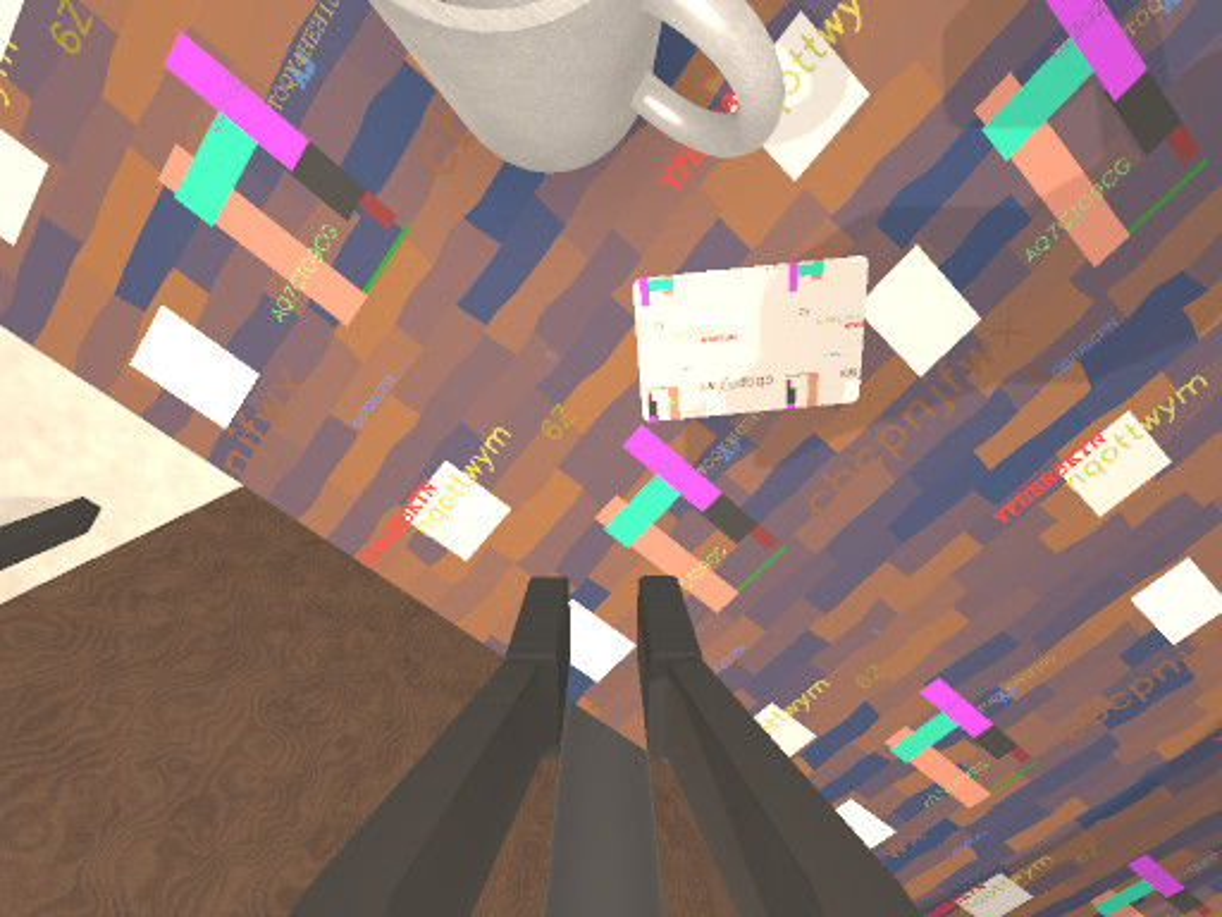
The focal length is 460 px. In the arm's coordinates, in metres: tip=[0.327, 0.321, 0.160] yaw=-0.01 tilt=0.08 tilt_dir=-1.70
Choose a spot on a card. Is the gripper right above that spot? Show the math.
Card: pixel (750, 337)
Spot straight below the gripper: (605, 493)
Offset right in the picture ≈ 0.055 m
Offset up in the picture ≈ 0.065 m
Picture right, in the arm's axes = (cos(yaw), sin(yaw)) = (cos(-0.01), sin(-0.01)) = (1.000, -0.010)
Picture up, in the arm's axes = (-sin(yaw), cos(yaw)) = (0.010, 1.000)
Move = offset right × picture right + offset up × picture up = 0.055 × (1.000, -0.010) + 0.065 × (0.010, 1.000) = (0.056, 0.064) m
Goal = tip + move = (0.327, 0.321) + (0.056, 0.064) = (0.383, 0.385) m
Length of the move = √(0.056² + 0.064²) = 0.085 m
Lined up (within 0.02 m)? 0.085 ≥ 0.02, so no
